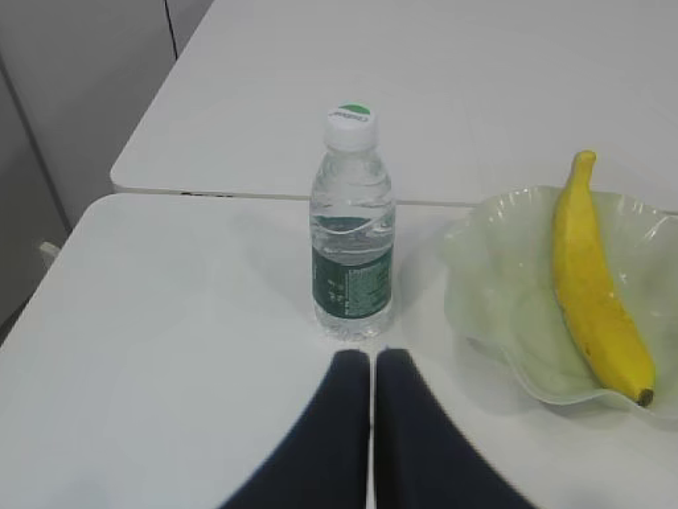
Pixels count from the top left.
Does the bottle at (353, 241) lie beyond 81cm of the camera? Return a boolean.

false

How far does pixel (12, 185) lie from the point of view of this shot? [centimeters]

That's 131.4cm.

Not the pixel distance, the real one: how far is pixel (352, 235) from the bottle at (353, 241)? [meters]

Roughly 0.004m in a straight line.

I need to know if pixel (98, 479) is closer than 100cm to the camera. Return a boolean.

true

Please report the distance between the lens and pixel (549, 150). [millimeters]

I'd say 672mm.

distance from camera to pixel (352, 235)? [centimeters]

Looks like 41.3cm.

